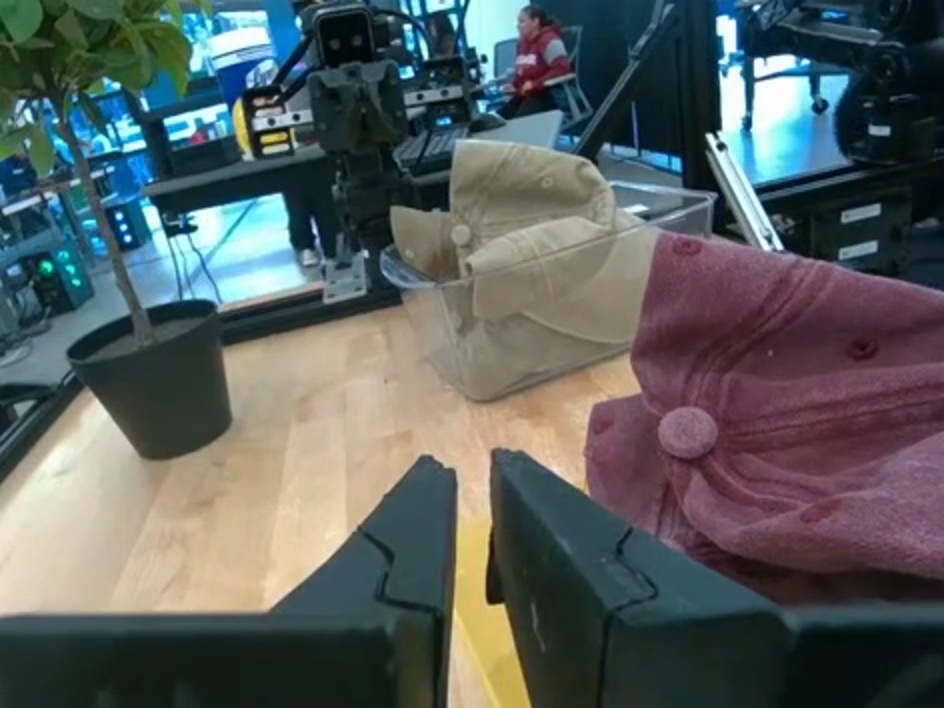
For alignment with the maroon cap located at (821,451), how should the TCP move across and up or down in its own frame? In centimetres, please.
11.8 centimetres to the right; 4.0 centimetres down
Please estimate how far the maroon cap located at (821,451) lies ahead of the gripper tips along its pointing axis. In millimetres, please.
80 millimetres
